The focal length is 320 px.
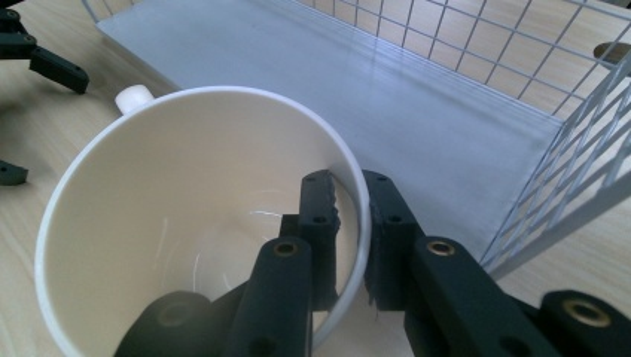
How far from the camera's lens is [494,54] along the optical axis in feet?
0.956

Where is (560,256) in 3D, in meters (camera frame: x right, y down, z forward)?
(0.144, 0.046, 0.188)

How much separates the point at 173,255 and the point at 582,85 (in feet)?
1.099

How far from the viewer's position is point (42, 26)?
0.344 m

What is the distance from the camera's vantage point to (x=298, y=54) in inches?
11.05

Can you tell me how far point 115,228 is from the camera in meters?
0.118

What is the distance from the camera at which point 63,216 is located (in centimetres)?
9.2

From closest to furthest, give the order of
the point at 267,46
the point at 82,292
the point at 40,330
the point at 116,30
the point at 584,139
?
the point at 82,292, the point at 584,139, the point at 40,330, the point at 267,46, the point at 116,30

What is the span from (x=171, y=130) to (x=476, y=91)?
0.221 metres

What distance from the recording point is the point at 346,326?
0.172 meters

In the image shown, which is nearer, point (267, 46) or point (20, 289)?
point (20, 289)

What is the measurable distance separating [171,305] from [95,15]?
0.414 m

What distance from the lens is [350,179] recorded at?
3.80 inches

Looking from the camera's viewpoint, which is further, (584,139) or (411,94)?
(411,94)

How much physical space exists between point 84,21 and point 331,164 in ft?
1.252

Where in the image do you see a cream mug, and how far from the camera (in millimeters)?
[186, 222], 169 millimeters

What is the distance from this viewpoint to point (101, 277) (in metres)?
0.101

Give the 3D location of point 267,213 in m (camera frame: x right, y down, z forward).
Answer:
(-0.027, 0.020, 0.185)
